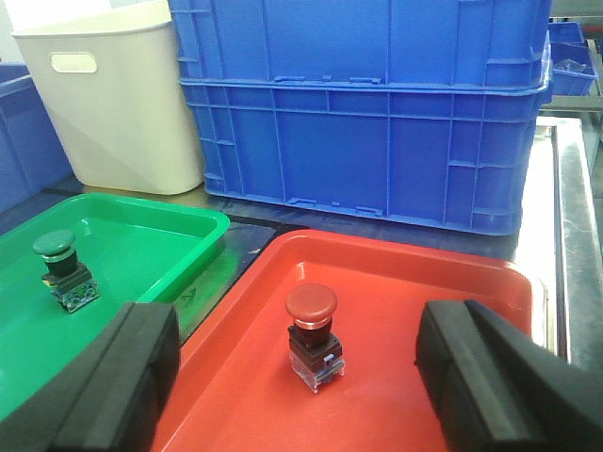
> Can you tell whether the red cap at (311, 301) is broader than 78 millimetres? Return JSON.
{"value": false}
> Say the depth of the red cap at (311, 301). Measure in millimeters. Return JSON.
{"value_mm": 334}
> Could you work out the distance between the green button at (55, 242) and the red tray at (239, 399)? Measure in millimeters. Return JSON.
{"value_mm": 232}
